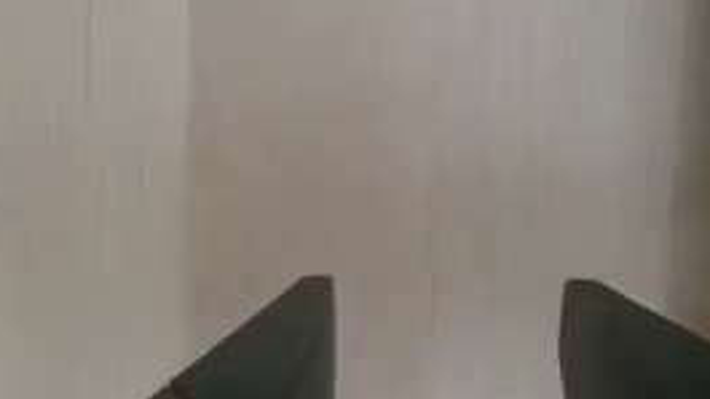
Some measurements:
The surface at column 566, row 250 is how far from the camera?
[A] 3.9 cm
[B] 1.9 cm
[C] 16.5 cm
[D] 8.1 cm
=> [C]
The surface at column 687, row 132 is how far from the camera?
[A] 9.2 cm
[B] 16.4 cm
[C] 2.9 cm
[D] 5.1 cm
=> [B]
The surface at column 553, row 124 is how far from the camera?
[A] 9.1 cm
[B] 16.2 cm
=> [B]
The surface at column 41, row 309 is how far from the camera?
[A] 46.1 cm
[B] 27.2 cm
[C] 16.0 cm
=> [C]
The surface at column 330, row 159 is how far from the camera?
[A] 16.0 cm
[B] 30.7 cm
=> [A]
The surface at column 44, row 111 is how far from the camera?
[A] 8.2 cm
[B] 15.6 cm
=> [B]
